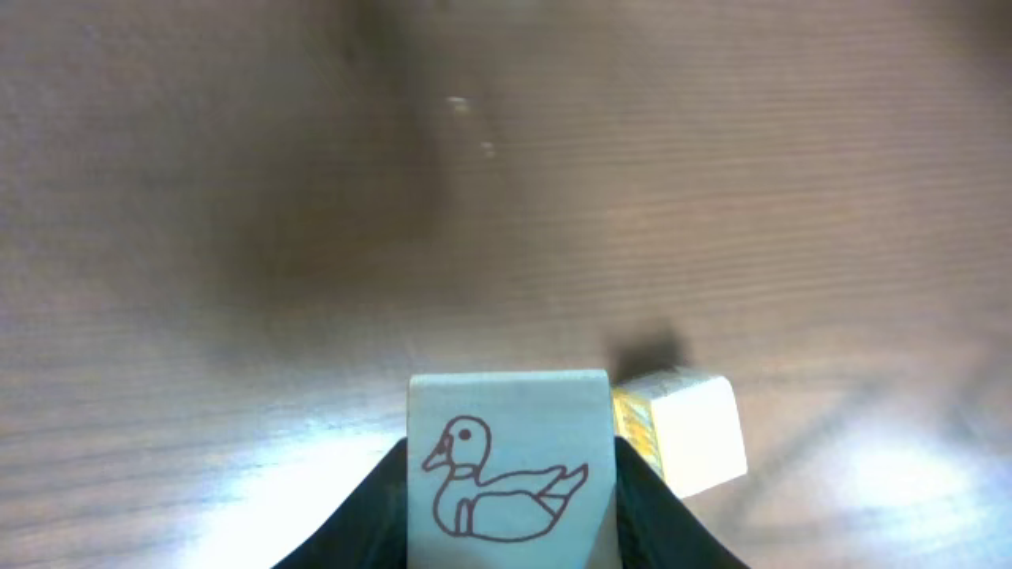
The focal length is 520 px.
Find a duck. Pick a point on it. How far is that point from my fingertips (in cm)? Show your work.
Where the fingertips would meet: pixel (505, 467), depth ≈ 9.5 cm
Duck: pixel (503, 508), depth ≈ 7.0 cm
Ahead = object depth - fingertip depth = 7.0 - 9.5 = -2.5 cm
Right of the fingertips ≈ 0.0 cm
Down from the fingertips ≈ -0.3 cm
Distance = √(ahead² + right² + down²) = √((-2.5)² + 0.0² + (-0.3)²) = 2.5 cm
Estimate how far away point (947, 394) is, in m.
0.25
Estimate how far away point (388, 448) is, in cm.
16.7
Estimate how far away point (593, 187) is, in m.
0.19
